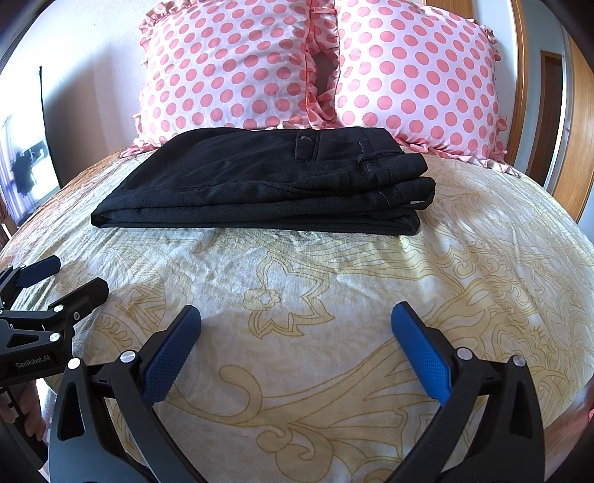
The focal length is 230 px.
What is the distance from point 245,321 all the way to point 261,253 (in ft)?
0.174

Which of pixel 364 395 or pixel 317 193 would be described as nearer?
pixel 364 395

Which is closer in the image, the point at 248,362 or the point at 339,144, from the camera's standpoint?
the point at 248,362

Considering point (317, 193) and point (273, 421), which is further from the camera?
point (317, 193)

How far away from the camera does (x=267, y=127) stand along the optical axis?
39.5cm

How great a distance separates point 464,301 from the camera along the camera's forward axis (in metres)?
0.110

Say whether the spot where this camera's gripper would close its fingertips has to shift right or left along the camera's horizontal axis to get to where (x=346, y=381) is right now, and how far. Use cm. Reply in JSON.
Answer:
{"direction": "right", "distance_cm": 2.1}

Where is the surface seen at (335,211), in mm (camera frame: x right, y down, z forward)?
(27, -21, 157)

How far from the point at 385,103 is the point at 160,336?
1.460ft

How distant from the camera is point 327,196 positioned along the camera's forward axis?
0.513 ft

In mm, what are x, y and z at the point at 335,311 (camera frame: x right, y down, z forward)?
(21, 37, 117)

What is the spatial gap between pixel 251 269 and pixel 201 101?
1.353ft

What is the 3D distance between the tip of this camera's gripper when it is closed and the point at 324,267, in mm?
29

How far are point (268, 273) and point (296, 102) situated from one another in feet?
1.228

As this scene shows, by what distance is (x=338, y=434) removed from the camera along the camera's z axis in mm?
67

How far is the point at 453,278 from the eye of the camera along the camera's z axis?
0.410 ft

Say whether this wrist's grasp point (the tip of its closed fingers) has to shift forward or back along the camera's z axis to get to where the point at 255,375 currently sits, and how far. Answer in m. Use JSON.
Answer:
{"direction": "back", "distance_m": 0.040}

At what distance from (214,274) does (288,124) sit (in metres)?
0.322

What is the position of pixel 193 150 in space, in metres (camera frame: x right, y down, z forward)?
(-0.143, -0.128, 0.280)

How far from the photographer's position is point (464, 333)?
0.094 meters

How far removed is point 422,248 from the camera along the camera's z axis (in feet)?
0.478

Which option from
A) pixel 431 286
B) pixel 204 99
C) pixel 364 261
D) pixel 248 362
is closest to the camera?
pixel 248 362

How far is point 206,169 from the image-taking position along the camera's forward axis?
8.74 inches

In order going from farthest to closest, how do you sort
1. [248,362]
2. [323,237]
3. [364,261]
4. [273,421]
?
[323,237], [364,261], [248,362], [273,421]

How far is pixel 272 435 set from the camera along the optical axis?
68mm

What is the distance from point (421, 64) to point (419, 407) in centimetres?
47.5

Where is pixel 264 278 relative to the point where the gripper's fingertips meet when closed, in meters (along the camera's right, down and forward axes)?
(-0.020, -0.014, 0.007)
